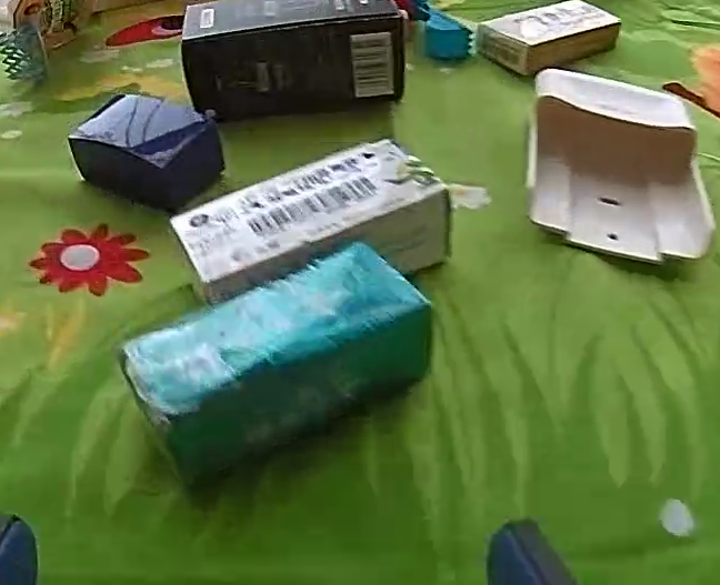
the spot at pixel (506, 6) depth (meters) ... 0.35
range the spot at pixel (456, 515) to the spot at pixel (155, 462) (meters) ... 0.07
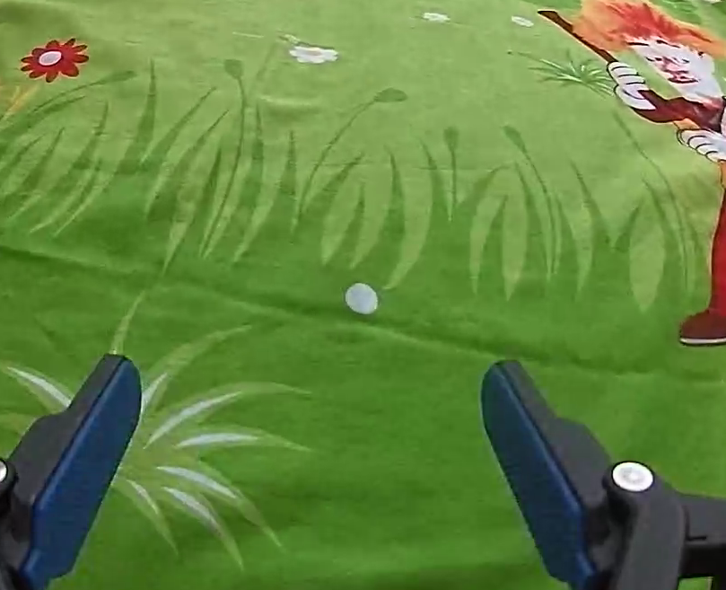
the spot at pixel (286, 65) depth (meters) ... 0.22
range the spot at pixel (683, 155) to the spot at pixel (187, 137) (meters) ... 0.22
